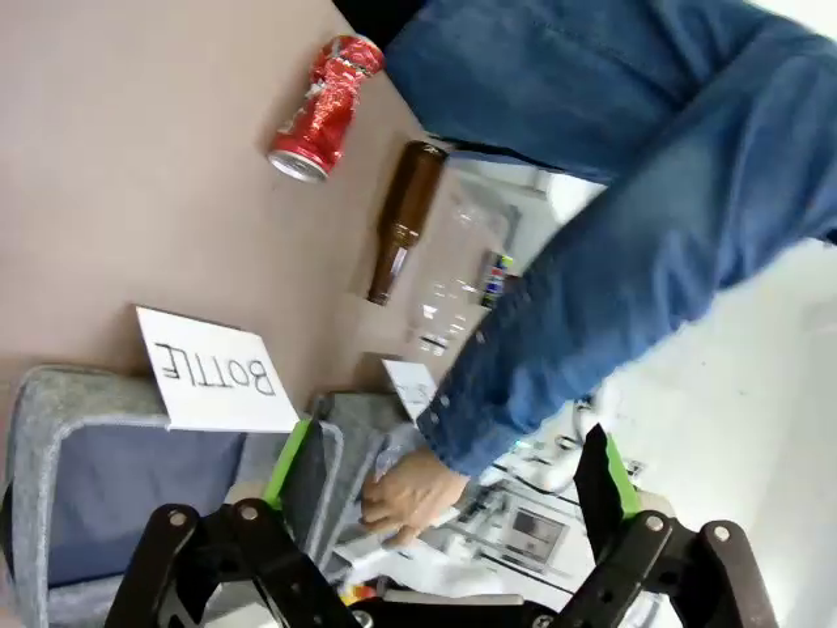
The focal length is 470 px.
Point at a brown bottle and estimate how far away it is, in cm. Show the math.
Location: (404, 220)
Edge pixels: (373, 303), (428, 143)
Span in the image = √((428 − 373)² + (303 − 143)²) = 169 px
Real span ≈ 19.5 cm
Distance = focal length × real span ÷ span in the image = 470 × 19.5 ÷ 169 = 54.2 cm
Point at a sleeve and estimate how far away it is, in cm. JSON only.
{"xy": [628, 261], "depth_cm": 34.2}
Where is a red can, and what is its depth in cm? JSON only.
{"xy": [315, 109], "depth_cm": 35.2}
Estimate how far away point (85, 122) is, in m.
0.221
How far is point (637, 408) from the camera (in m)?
3.267
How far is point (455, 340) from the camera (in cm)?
90.7
